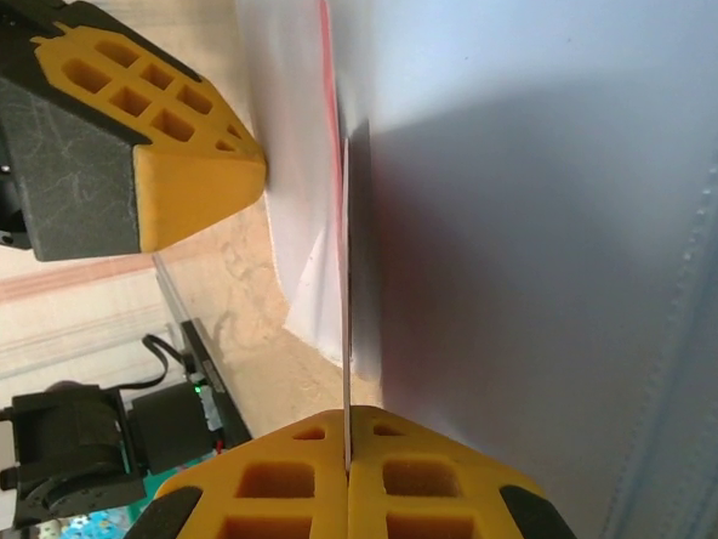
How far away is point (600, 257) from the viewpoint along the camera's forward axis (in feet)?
0.220

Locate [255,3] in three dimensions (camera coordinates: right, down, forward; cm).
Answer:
(-3.1, -8.0, 13.9)

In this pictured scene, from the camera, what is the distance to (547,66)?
6.6cm

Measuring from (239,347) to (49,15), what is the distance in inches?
8.15

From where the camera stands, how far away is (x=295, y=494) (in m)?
0.074

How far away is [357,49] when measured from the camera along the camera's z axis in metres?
0.101

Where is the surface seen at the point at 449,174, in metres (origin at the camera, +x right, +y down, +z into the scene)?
(0.017, -0.018, 0.088)

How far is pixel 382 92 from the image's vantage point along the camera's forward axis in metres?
0.097

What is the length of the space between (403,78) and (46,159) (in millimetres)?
88

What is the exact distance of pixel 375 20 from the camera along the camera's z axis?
0.095 metres

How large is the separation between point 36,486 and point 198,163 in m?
0.289

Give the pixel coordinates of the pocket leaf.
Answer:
(509,213)

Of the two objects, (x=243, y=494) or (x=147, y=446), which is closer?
(x=243, y=494)

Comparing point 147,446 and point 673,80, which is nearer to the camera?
point 673,80

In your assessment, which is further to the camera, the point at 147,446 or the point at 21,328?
the point at 21,328

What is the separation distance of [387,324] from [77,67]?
104mm

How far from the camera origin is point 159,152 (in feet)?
0.377

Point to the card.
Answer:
[347, 334]

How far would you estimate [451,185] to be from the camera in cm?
8.9
